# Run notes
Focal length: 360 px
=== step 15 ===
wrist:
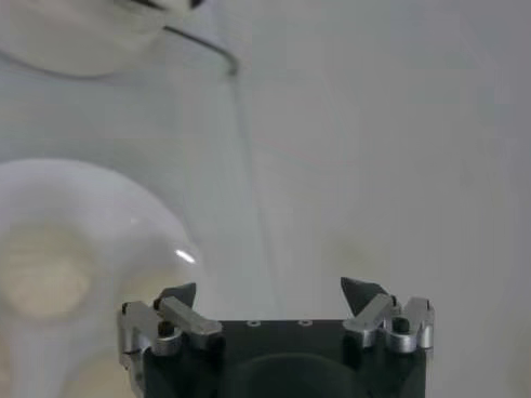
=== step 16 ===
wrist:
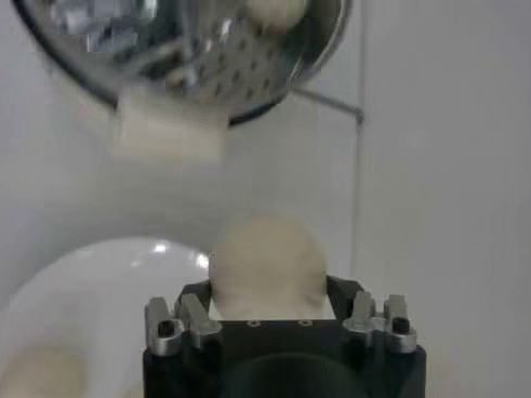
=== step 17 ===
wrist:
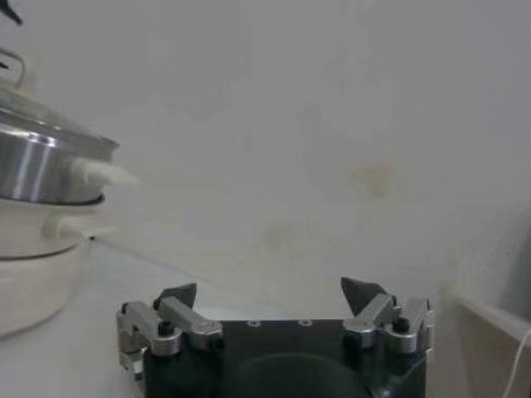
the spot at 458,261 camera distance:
761 millimeters.
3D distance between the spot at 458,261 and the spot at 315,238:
308 millimeters.
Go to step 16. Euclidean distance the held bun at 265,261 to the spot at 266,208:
286 millimeters.
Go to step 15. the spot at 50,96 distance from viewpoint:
374 millimeters.
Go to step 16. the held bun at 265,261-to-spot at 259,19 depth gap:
141 millimeters.
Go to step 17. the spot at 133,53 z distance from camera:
734 millimeters.
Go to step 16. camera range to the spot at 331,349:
149 millimeters.
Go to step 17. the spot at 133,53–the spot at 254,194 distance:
386 millimeters.
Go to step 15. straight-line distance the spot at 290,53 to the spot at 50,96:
370 millimeters.
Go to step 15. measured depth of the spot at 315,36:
570 millimeters.
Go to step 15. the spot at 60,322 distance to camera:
311 millimeters.
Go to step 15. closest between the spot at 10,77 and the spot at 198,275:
The spot at 10,77.
